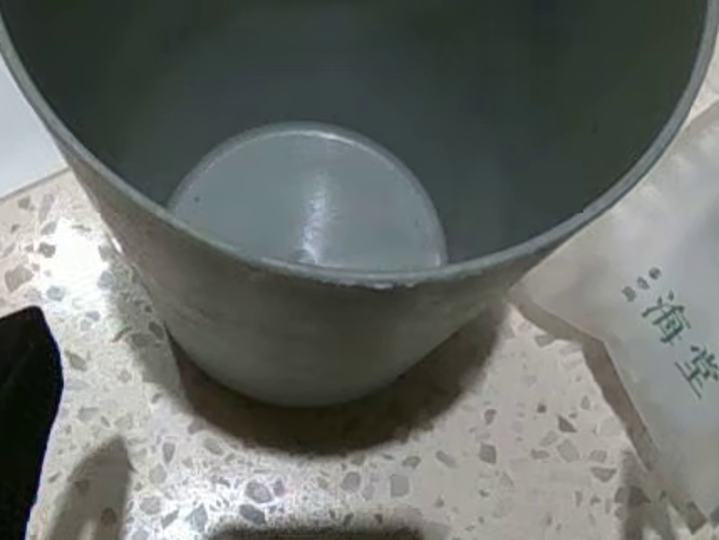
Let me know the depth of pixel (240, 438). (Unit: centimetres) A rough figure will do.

21 cm

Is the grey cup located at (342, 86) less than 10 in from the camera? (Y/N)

Y

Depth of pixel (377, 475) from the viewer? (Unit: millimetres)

208 mm

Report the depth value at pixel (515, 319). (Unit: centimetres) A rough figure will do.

22 cm

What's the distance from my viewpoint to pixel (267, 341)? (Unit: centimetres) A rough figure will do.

14 cm

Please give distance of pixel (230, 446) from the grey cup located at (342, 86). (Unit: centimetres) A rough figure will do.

7 cm

